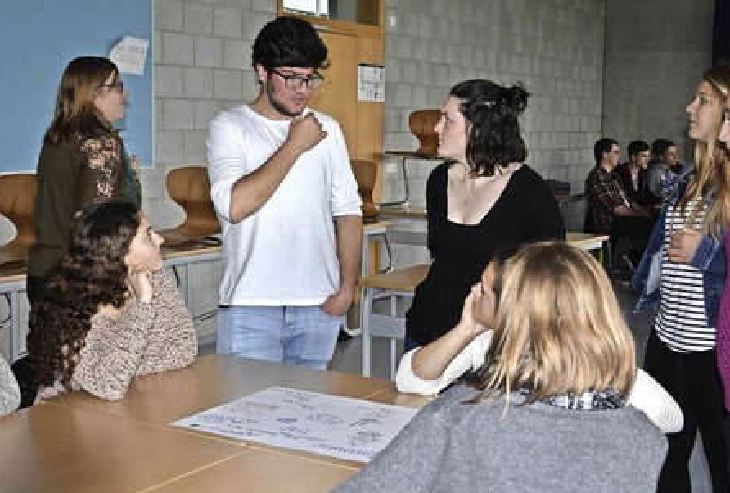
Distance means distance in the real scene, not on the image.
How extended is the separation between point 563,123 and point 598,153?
4.25 feet

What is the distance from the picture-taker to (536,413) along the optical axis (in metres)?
1.32

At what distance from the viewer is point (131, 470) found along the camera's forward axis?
1734mm

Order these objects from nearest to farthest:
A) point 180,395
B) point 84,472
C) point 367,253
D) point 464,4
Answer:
point 84,472 < point 180,395 < point 367,253 < point 464,4

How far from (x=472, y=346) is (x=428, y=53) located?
6.35 meters

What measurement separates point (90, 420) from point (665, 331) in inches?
54.4

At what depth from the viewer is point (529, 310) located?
1.37 m

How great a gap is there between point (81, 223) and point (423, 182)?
603cm

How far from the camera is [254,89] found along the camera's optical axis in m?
6.32

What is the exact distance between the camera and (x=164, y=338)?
2.47 meters

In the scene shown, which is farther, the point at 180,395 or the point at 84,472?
the point at 180,395

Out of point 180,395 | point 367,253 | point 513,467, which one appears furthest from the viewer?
point 367,253

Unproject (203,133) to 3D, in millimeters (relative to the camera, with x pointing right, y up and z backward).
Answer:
(-969, 679, -5967)

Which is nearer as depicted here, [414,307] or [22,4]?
[414,307]

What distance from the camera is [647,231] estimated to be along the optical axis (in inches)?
329

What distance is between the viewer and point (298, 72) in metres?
2.44

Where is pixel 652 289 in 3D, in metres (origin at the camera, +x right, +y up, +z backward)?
(0.73, -0.11, -2.55)

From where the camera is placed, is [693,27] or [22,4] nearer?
[22,4]

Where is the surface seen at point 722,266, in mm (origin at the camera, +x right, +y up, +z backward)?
(820, -45, -2289)

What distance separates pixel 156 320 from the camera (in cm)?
247

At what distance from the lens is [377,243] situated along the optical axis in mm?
7649

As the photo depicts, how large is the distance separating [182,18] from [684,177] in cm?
388

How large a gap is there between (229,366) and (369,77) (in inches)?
203
